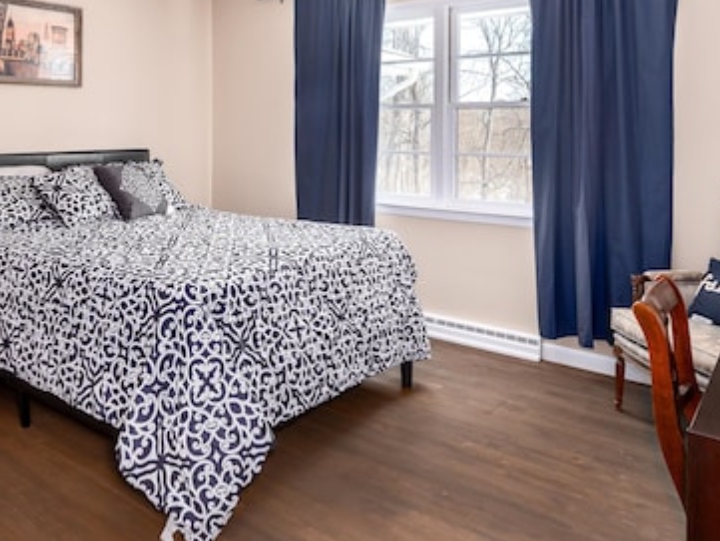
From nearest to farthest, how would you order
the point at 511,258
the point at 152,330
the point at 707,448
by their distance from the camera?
the point at 707,448, the point at 152,330, the point at 511,258

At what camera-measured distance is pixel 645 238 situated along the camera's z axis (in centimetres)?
365

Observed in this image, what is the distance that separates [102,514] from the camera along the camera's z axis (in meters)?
2.27

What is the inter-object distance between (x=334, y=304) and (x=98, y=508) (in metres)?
1.22

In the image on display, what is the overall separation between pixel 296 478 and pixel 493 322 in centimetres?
198

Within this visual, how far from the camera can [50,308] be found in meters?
2.63

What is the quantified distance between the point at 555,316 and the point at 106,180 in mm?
2624

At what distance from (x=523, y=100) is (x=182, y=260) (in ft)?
7.60

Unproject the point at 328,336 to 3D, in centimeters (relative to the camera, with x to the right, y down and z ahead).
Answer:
(-14, 27, 290)

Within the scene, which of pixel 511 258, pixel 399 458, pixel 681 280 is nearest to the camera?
pixel 399 458

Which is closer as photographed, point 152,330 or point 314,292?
point 152,330

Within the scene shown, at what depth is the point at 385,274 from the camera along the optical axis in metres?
3.31

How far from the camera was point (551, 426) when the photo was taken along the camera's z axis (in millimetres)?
3204

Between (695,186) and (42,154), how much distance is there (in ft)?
11.6

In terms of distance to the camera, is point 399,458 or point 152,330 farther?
point 399,458

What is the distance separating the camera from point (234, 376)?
2.29 metres

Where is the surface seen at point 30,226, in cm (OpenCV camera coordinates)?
(-172, -22, 336)

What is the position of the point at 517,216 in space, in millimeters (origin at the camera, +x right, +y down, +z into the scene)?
(878, -316, 4080)

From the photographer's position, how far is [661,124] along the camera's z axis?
3.52 meters

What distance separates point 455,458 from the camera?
285 centimetres

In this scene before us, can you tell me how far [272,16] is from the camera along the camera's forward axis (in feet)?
15.6

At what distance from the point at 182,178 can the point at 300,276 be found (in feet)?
8.64
